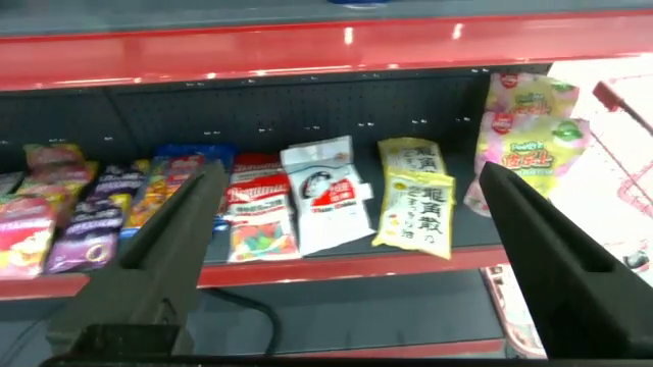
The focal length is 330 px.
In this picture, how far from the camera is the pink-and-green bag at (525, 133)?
~55.8 centimeters
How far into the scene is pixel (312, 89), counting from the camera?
~67.9 centimeters
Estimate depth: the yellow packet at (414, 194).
~66.0 centimeters
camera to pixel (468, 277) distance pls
~98.2 centimeters
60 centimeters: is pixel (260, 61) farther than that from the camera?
no
